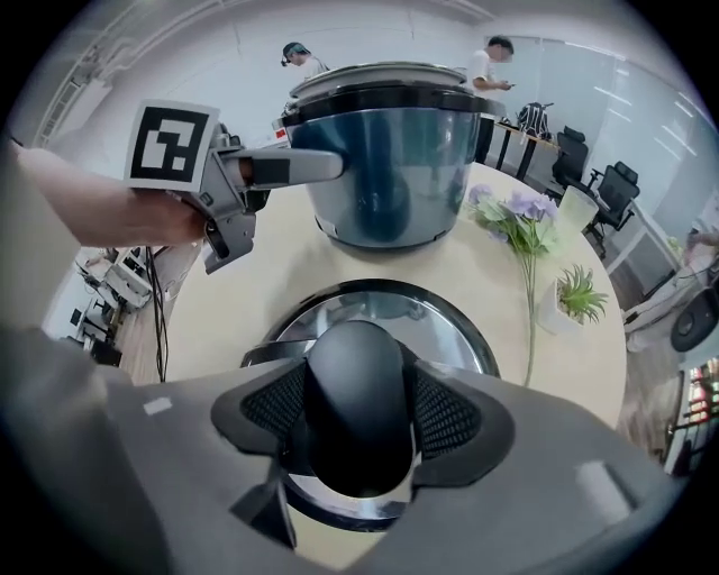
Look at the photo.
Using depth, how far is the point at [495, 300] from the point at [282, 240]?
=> Best guess: 15.2 inches.
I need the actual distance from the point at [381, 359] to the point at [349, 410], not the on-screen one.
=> It comes to 1.1 inches.
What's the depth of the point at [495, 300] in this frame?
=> Maybe 7.6 inches.
